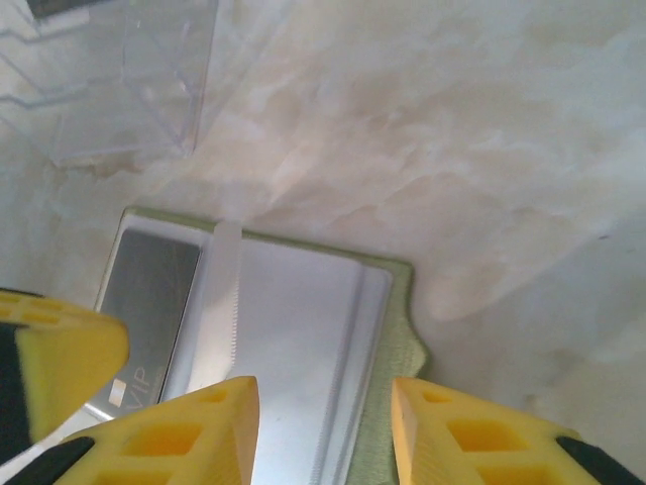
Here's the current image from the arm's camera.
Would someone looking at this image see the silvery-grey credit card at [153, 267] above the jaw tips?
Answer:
yes
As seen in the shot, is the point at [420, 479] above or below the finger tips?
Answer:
below
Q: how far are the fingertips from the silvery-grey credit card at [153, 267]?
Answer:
about 131 mm
